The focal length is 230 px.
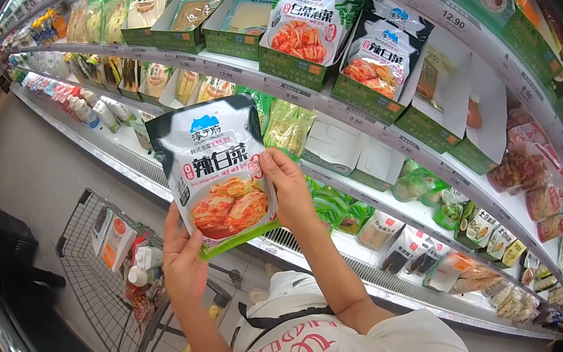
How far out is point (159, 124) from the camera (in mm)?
248

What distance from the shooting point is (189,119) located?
0.849ft

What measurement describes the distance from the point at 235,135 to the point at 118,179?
5.571 ft

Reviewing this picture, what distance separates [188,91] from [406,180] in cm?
78.3

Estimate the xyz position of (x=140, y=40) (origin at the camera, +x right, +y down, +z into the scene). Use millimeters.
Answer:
(-373, -373, 449)

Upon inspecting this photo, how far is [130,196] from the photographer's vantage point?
4.981ft

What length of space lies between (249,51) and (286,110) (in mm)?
300

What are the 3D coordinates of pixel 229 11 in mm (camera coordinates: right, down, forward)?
(-127, -413, 452)

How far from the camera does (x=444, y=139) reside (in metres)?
0.372

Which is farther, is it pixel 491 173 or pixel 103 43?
pixel 103 43

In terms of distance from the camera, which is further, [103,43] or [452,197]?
[452,197]

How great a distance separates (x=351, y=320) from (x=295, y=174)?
0.258 m

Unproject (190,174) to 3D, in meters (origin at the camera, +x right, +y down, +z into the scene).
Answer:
(-0.111, -0.004, 0.267)

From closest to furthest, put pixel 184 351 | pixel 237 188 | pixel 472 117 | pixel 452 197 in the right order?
pixel 237 188, pixel 184 351, pixel 472 117, pixel 452 197

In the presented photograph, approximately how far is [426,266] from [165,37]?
1.360 m

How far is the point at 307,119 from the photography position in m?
0.705

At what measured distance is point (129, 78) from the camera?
0.719 m

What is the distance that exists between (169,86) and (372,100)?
2.312 ft

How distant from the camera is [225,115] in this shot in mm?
277

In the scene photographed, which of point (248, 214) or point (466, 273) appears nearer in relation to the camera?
point (248, 214)

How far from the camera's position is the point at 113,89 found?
0.774 metres

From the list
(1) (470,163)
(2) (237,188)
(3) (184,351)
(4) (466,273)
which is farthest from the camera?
(4) (466,273)

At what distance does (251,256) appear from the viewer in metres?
1.394
